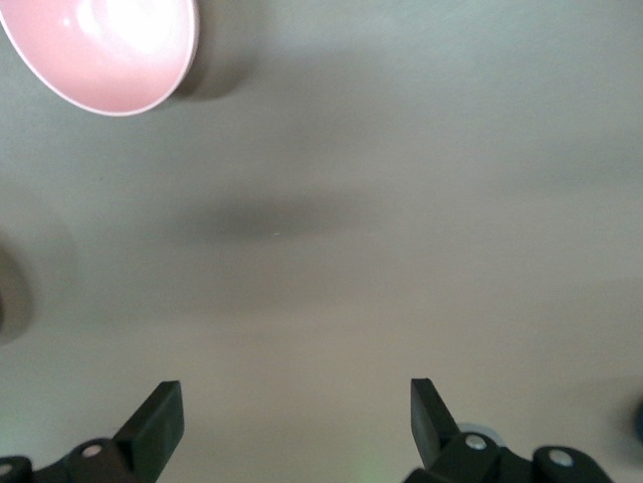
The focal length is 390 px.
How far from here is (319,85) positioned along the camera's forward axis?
1.040ft

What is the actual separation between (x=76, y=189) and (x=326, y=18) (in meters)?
0.284

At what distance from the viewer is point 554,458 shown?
94 millimetres

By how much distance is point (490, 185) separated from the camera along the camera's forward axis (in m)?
0.344

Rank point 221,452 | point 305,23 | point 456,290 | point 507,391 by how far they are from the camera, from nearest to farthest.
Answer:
1. point 305,23
2. point 456,290
3. point 507,391
4. point 221,452

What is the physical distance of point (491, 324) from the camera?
41.3cm

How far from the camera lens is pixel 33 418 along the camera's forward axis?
1.791 ft

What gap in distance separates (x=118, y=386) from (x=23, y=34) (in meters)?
0.413

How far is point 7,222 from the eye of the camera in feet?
1.318

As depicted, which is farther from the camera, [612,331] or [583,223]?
[612,331]

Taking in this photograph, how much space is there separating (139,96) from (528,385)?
49.9 centimetres

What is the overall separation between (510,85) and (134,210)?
0.358 m

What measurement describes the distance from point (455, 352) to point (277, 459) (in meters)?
0.305

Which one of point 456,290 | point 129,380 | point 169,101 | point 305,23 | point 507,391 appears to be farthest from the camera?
point 129,380

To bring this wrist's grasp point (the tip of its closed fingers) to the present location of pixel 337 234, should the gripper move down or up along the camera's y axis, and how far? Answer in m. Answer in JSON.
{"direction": "up", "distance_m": 0.068}

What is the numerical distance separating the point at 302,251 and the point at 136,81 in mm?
206

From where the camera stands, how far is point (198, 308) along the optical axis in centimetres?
43.5

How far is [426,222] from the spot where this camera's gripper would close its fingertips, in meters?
0.242

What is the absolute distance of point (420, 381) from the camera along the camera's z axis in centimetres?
14.2

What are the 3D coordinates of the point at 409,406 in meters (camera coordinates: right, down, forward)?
(0.106, 0.202, 0.480)

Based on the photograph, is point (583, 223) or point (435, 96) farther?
point (583, 223)

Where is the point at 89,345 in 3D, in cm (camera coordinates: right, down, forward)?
(-28.9, 12.6, 47.5)

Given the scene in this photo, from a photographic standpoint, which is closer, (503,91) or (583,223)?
(503,91)

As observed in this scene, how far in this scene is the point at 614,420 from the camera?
0.463m

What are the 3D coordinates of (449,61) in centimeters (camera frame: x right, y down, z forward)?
(9.8, -14.1, 30.1)

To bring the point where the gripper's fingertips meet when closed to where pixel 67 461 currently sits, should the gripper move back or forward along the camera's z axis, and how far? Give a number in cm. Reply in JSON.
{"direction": "back", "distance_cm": 6.4}

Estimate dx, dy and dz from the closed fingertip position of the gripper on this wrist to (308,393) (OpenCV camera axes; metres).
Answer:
(-0.008, 0.128, 0.319)
